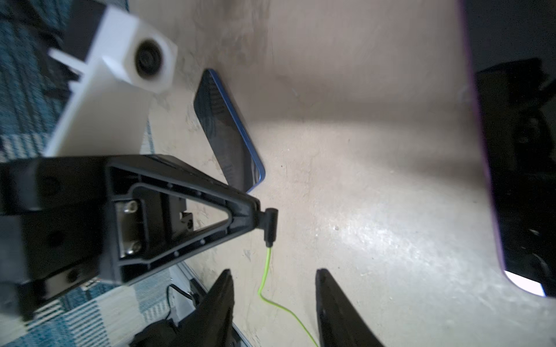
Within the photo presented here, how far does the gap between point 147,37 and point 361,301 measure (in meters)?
0.238

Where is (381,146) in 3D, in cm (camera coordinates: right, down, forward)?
(7.2, -1.6, 13.1)

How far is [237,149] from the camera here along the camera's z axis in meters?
0.236

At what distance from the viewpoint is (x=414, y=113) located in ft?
0.377

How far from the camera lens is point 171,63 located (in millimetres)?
135

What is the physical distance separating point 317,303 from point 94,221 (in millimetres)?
126

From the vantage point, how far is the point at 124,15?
10.5 cm

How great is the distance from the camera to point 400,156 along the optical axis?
0.125 m

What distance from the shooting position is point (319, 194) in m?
0.175

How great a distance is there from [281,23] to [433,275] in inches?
8.16

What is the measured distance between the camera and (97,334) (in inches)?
22.33

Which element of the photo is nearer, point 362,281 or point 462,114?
point 462,114

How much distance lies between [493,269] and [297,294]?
17.1 centimetres

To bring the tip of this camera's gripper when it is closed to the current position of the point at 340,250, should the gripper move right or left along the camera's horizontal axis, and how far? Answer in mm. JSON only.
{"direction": "right", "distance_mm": 57}

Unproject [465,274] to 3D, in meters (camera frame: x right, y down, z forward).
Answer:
(0.112, 0.056, 0.114)

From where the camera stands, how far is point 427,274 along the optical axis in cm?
12.8

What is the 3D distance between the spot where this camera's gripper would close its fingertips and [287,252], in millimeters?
130

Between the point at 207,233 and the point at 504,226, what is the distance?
0.152 meters

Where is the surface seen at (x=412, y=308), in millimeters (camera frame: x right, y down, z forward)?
(98, 91, 139)

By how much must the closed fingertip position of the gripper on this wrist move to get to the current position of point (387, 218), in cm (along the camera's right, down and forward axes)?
(7.9, -2.0, 4.3)

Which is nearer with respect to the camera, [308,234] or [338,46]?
[338,46]

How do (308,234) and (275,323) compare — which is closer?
(308,234)

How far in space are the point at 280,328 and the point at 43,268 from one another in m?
0.260

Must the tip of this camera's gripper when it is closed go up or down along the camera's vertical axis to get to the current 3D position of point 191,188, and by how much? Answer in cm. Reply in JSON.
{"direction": "up", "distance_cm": 4.1}

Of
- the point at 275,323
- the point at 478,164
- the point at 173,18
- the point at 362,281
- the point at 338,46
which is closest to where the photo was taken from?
the point at 478,164

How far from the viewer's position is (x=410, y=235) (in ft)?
0.426

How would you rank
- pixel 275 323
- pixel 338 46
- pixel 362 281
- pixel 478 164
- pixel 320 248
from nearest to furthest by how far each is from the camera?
pixel 478 164, pixel 338 46, pixel 362 281, pixel 320 248, pixel 275 323
